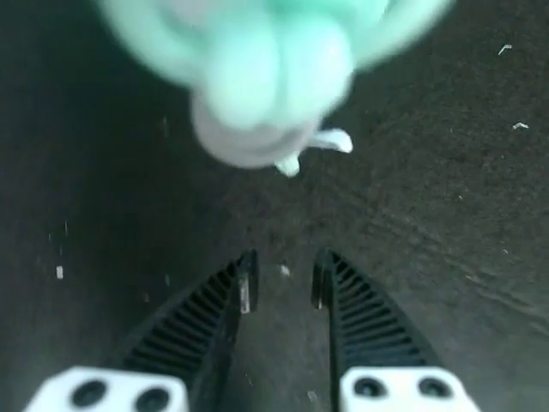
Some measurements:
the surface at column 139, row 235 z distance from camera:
25 centimetres
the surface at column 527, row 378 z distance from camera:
26 centimetres
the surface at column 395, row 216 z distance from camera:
25 centimetres
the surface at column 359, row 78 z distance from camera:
23 centimetres
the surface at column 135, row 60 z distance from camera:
23 centimetres
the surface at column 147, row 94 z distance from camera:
23 centimetres
